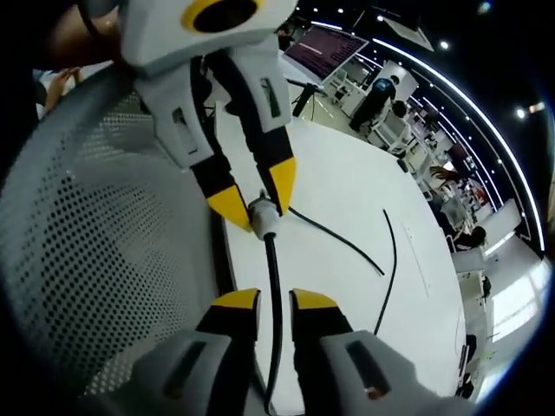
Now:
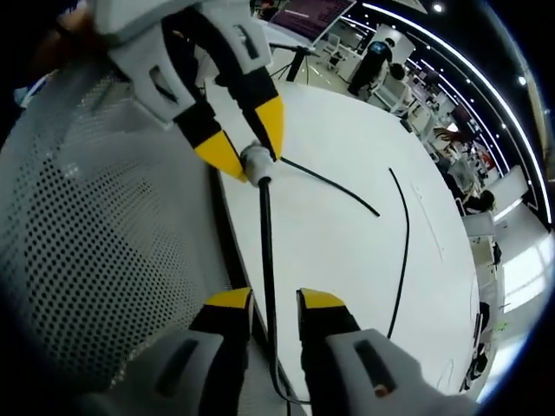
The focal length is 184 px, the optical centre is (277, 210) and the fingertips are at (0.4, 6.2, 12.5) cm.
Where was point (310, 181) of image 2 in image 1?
[306, 227]
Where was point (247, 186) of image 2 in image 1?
[251, 236]
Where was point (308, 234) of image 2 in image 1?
[300, 274]
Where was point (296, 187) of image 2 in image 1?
[293, 233]
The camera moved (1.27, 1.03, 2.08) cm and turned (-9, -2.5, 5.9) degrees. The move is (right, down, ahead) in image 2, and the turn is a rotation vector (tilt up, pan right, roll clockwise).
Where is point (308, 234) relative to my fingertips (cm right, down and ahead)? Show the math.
Match in image 1: (300, 274)
Lens distortion: small
With the camera's turn undone = (300, 274) rotated by (9, 2.5, -5.9) degrees = (312, 240)
Shift in y = 240 - 234 = 6 px, too small to triangulate
Depth: about 27.8 cm
Right of the camera: about 4.8 cm
Down from the camera: about 3.8 cm
Offset = (right, down, depth) - fingertips = (4.8, 3.8, 27.8) - (0.4, 6.2, 12.5) = (4.4, -2.4, 15.3) cm
Between the fingers? no
